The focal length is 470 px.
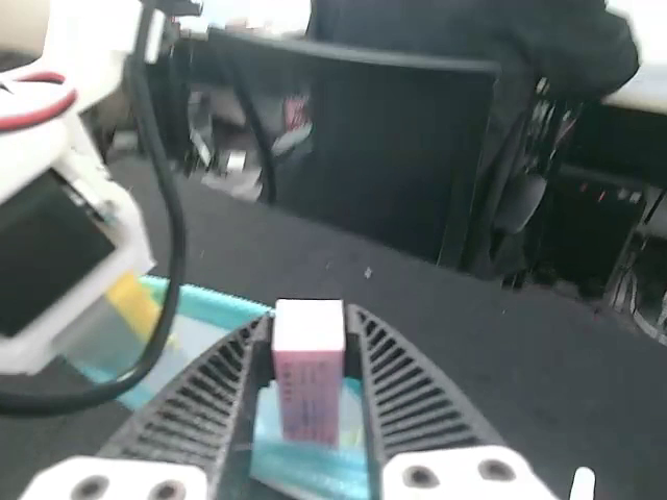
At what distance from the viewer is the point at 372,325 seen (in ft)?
0.40

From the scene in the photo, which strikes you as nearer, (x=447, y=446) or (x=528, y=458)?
(x=447, y=446)

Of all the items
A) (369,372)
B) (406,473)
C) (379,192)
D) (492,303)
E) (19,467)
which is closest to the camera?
(406,473)

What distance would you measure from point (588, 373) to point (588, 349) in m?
0.02

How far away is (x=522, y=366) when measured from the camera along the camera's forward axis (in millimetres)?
343

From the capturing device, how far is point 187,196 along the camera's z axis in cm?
52.8

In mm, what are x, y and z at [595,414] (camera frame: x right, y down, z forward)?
(176, 111, 312)

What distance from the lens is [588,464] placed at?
0.938ft

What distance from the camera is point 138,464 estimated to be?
0.07m

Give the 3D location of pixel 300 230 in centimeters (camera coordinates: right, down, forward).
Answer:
(-2.8, -1.5, 47.5)

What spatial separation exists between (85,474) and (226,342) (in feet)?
0.14

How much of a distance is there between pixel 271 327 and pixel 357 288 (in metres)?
0.29

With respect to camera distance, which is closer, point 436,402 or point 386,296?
point 436,402

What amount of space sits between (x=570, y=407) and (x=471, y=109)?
1.105 feet

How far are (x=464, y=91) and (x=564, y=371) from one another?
31.9cm

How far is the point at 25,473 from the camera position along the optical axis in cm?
28.4

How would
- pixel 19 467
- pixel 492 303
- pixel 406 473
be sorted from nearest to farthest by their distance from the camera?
pixel 406 473 → pixel 19 467 → pixel 492 303

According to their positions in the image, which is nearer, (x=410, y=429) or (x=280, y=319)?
(x=410, y=429)

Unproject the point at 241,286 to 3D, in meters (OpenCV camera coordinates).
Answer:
(-0.076, 0.036, 0.411)

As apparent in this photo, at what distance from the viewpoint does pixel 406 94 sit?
0.56 m

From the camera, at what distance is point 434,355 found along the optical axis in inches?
13.82

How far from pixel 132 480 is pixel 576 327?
37.4cm

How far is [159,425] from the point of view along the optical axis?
8.5 cm
